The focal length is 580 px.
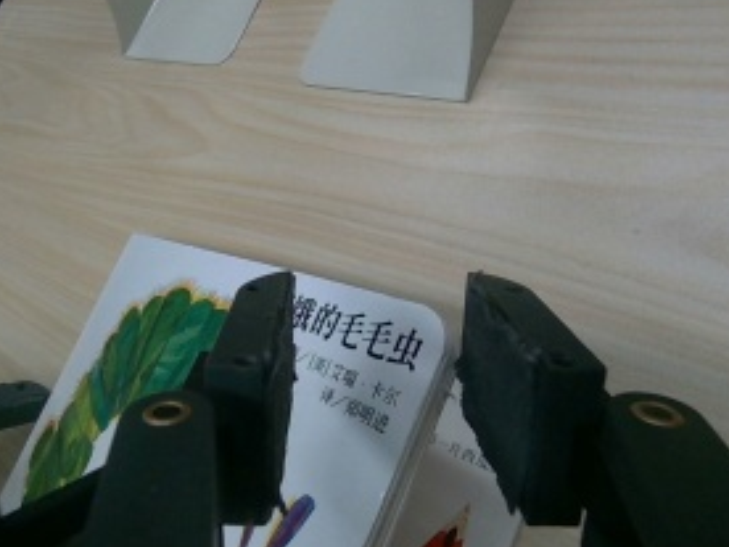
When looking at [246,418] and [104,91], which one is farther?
[104,91]

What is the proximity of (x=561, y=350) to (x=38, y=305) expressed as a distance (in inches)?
10.84

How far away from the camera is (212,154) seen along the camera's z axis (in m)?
0.26

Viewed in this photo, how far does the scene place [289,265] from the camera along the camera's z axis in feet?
0.72

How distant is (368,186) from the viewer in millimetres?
218

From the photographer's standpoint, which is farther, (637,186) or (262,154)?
(262,154)

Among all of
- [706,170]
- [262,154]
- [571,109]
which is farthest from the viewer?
[262,154]

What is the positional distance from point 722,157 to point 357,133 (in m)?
0.12

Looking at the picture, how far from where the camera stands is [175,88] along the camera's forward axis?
0.954 ft

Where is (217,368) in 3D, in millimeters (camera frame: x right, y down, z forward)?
(-18, 12, 71)

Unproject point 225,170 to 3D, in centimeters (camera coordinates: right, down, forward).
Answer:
(-6.2, -4.6, 25.3)

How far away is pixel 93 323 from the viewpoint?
0.23 m

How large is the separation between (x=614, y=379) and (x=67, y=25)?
387 mm

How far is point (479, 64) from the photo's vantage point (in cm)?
21.1

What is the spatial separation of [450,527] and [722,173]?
0.13 metres

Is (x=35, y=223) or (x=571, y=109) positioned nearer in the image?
(x=571, y=109)

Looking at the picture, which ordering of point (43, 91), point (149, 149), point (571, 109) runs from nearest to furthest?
point (571, 109) < point (149, 149) < point (43, 91)

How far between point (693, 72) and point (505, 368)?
0.15 meters

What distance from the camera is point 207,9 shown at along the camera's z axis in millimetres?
302

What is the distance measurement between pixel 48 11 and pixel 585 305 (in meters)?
0.40

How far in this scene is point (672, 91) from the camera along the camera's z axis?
18.2 cm

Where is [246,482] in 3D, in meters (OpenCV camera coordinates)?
(-0.016, 0.028, 0.075)

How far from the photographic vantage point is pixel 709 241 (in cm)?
16.3
